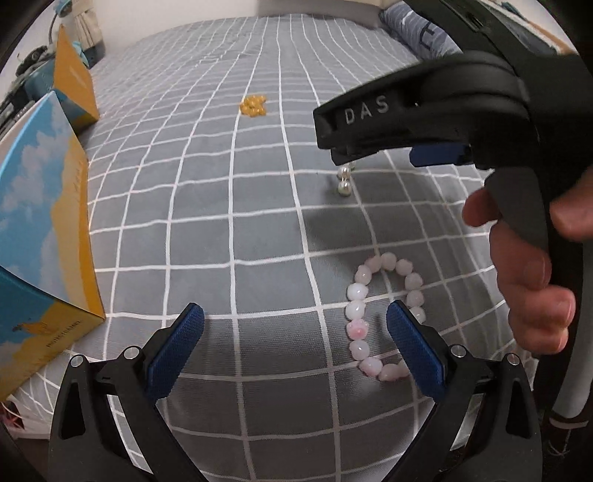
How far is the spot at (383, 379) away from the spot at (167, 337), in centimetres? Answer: 11.2 cm.
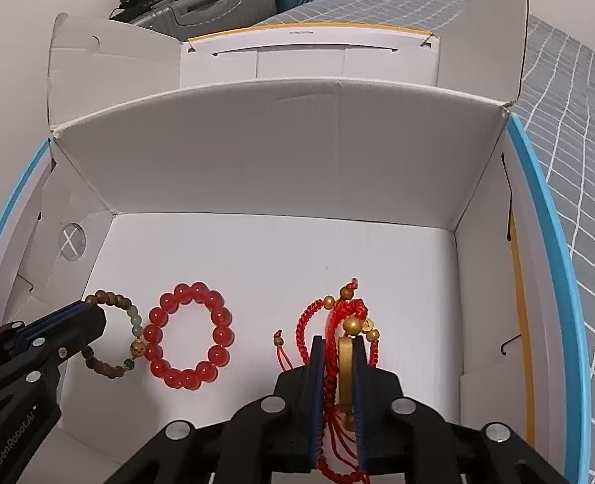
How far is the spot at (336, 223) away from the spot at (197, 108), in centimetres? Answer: 13.4 cm.
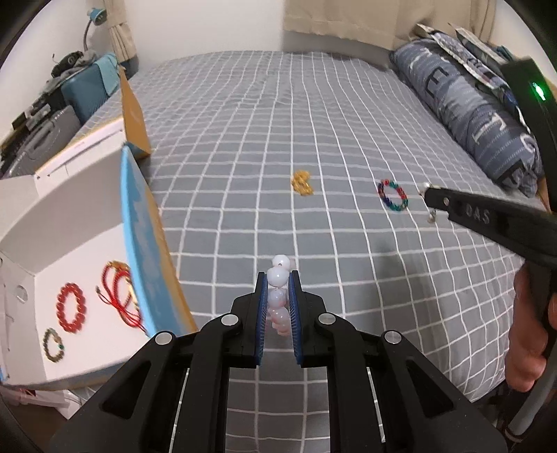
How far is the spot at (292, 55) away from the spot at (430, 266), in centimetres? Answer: 104.5 cm.
